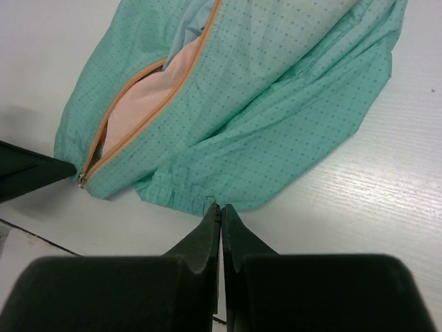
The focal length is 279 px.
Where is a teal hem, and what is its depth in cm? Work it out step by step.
Position in the image: (200, 194)
Edge pixels: (171, 208), (177, 188)
Span in the image = √((177 − 171)² + (208 − 188)²) = 21 px
True span ≈ 2.0 cm
Depth = focal length × true span ÷ span in the image = 279 × 2.0 ÷ 21 = 26.6 cm
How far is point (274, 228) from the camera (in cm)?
24.4
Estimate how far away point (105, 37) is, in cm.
31.4
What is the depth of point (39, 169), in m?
0.28
